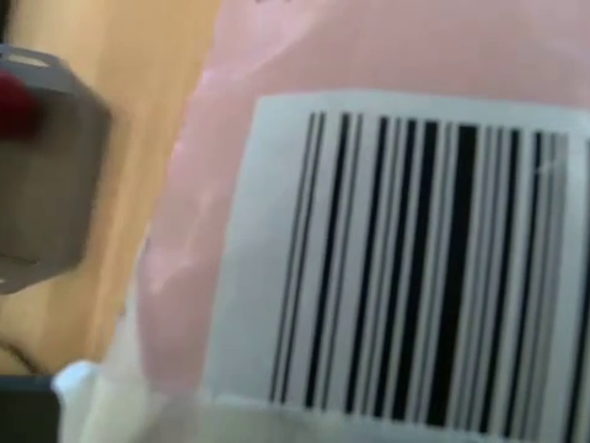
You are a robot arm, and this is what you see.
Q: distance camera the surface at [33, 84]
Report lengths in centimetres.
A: I'd say 37.4 cm.
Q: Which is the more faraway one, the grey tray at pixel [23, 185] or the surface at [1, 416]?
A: That would be the grey tray at pixel [23, 185].
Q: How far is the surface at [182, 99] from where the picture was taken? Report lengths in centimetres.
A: Approximately 39.0 cm.
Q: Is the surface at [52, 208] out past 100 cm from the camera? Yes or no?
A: no
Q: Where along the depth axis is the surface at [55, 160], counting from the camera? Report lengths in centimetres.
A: I'd say 39.0 cm.
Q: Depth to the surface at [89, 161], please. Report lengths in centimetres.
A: Roughly 36.7 cm from the viewpoint.
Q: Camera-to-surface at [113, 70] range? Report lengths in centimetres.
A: Somewhere near 39.2 cm.
